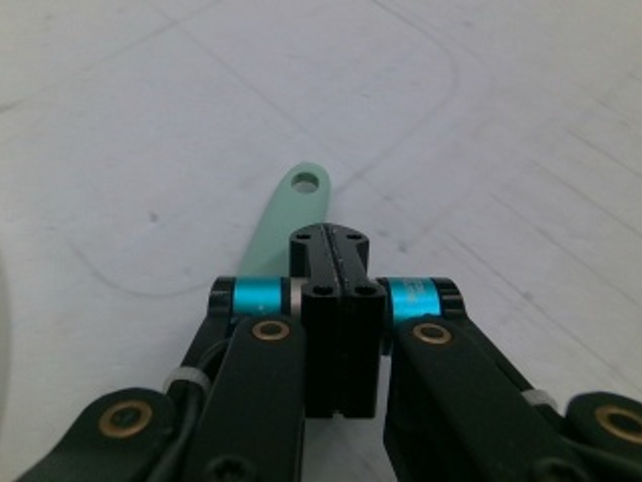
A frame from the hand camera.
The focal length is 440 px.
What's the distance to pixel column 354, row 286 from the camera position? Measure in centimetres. I'd say 7.4 centimetres.
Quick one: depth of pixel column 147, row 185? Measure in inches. Around 5.0 inches.
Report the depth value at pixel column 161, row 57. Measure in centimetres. The depth is 15.4 centimetres.
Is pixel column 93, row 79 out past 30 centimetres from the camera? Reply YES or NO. NO
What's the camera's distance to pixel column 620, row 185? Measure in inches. Approximately 5.3 inches.
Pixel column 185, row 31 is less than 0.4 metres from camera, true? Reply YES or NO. YES
